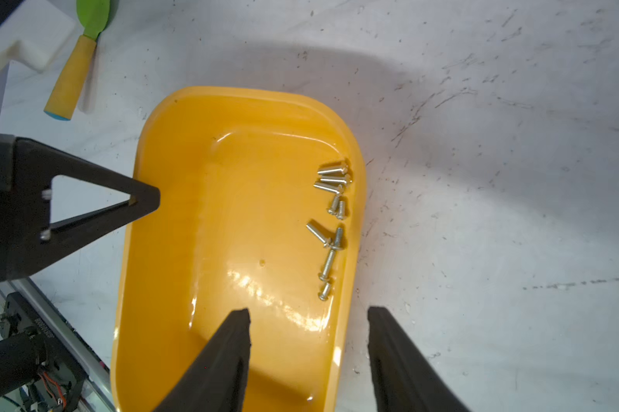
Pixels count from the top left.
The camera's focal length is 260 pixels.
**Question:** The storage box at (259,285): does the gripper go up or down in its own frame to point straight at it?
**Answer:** down

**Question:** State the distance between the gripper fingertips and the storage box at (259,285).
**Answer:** about 15.0cm

